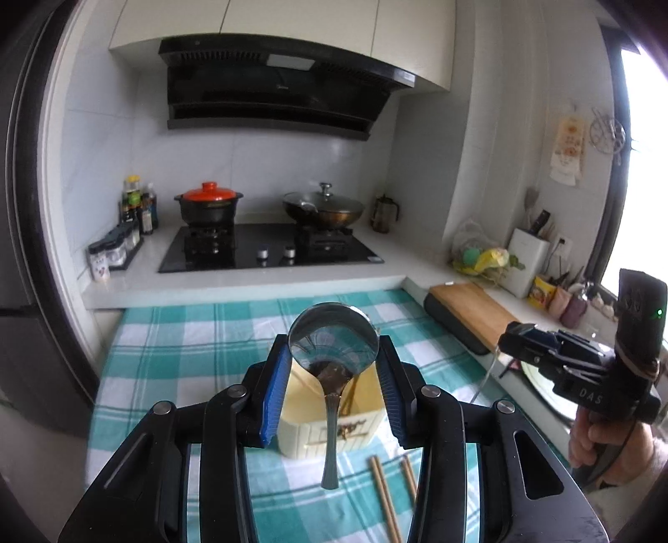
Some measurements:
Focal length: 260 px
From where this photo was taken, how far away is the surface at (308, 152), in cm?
109.5 cm

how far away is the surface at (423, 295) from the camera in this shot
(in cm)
77.3 cm

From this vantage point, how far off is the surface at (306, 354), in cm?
11.1 cm

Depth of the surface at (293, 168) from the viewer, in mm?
1107 mm

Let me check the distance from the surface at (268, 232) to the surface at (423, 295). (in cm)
64.4 cm

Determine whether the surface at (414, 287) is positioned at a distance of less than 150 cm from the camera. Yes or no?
yes

